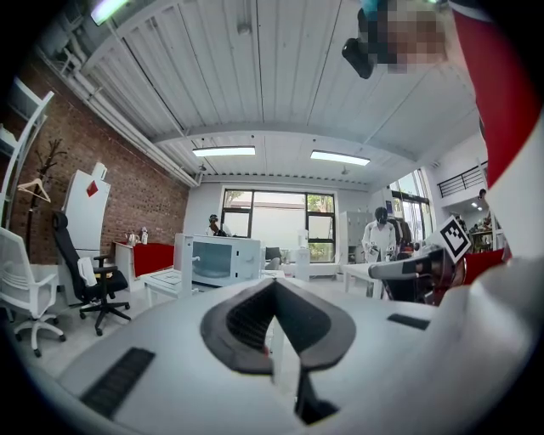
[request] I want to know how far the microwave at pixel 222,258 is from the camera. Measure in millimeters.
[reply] About 583 mm.
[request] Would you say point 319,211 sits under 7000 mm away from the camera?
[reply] Yes.
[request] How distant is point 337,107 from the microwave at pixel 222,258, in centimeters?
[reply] About 233.3 cm.
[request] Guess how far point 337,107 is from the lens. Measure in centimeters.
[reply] About 143.1 cm.
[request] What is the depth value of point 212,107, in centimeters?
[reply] About 149.2 cm.
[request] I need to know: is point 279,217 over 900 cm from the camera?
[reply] No.
